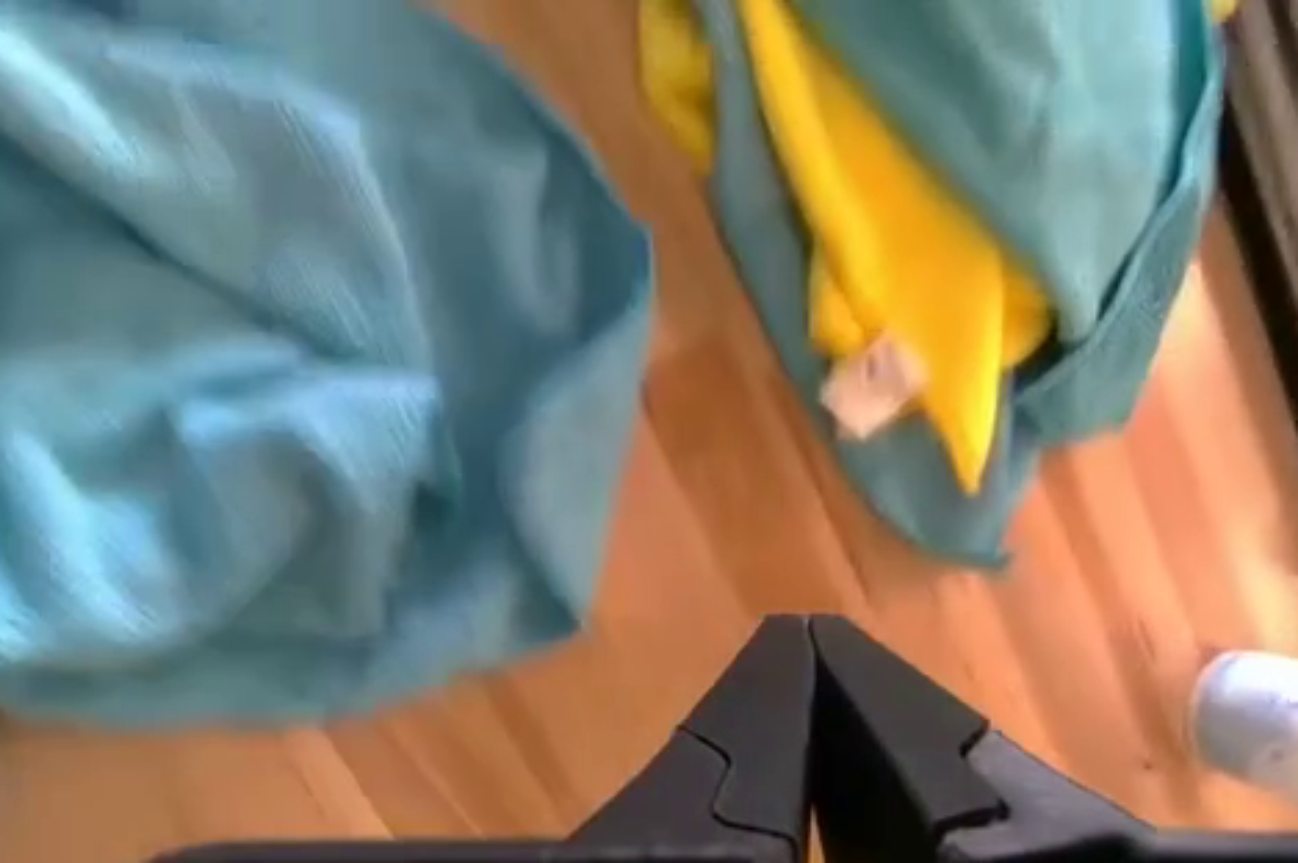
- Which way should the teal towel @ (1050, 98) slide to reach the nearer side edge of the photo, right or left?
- Right
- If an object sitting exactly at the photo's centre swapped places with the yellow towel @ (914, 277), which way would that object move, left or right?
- Right
